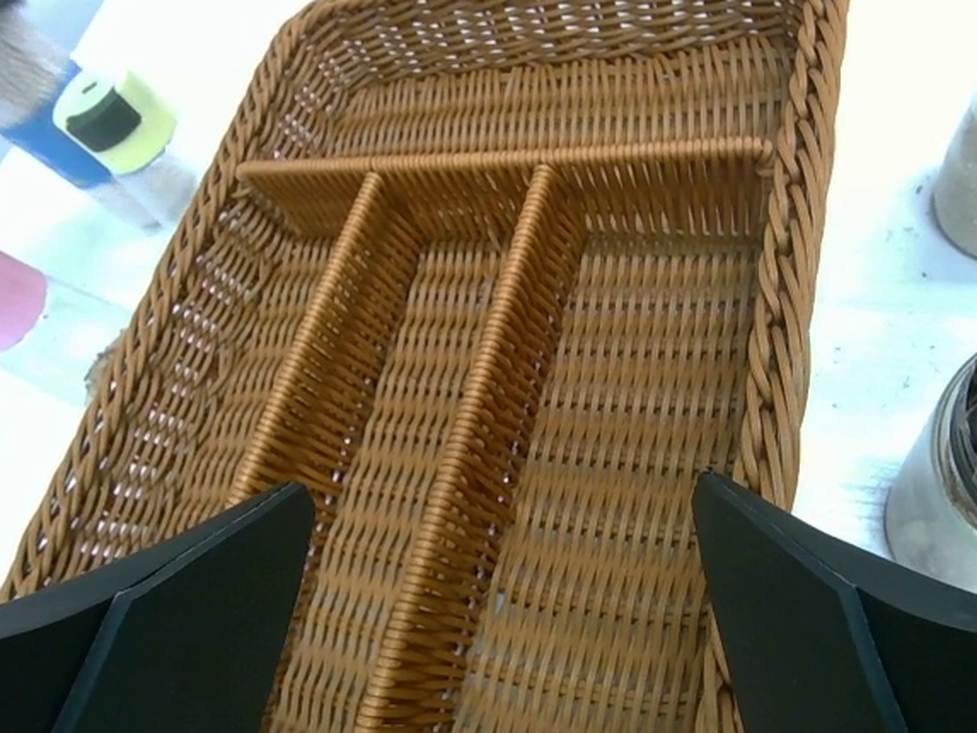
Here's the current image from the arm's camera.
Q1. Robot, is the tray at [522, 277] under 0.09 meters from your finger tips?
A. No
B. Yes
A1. A. No

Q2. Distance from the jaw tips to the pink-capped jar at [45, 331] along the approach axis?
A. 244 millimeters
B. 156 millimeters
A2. B. 156 millimeters

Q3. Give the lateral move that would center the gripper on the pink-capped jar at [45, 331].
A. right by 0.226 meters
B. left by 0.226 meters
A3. B. left by 0.226 meters

